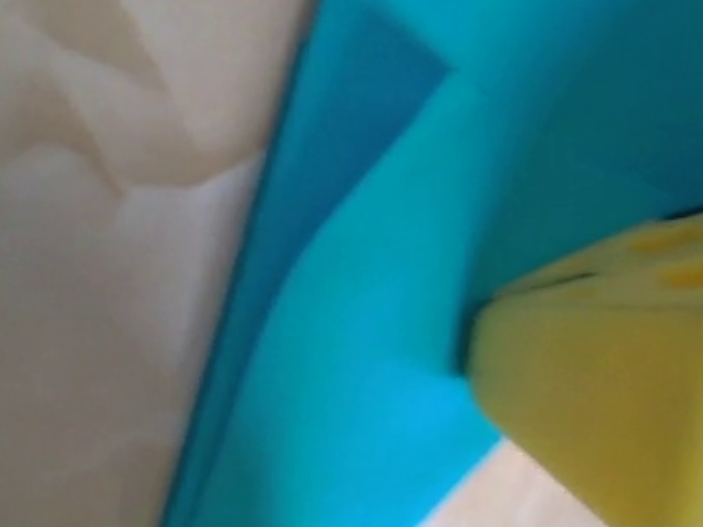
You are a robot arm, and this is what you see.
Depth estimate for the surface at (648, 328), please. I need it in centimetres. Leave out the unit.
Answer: 9.1
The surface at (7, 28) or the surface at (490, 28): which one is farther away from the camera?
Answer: surface at (490, 28)
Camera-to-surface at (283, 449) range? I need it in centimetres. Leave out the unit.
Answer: 9.9
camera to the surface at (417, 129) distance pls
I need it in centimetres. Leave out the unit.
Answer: 10.2
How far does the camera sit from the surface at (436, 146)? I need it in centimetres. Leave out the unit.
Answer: 10.4
